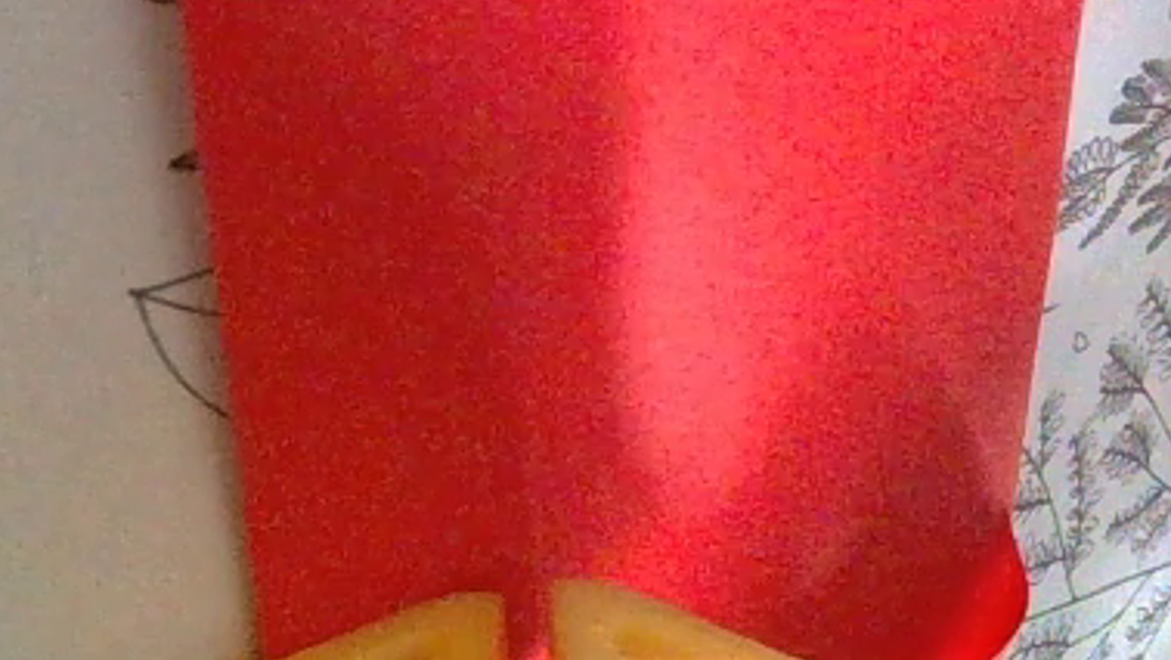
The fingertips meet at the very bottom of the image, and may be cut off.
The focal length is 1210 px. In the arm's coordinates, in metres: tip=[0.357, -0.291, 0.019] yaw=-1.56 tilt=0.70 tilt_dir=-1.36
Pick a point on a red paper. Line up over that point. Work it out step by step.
Red paper: pixel (633, 75)
Spot straight below the gripper: (510, 633)
Offset right in the image ≈ 0.010 m
Offset up in the image ≈ 0.044 m
Image right, in the arm's axes = (cos(yaw), sin(yaw)) = (cos(-1.56), sin(-1.56)) = (0.011, -1.000)
Image up, in the arm's axes = (-sin(yaw), cos(yaw)) = (1.000, 0.011)
Move = offset right · image right + offset up · image up = 0.010 · (0.011, -1.000) + 0.044 · (1.000, 0.011) = (0.044, -0.010) m
Target = tip + move = (0.357, -0.291) + (0.044, -0.010) = (0.401, -0.301) m
Distance to move = √(0.044² + (-0.010)²) = 0.045 m
Already lined up (within 0.02 m)? 0.045 ≥ 0.02, so no
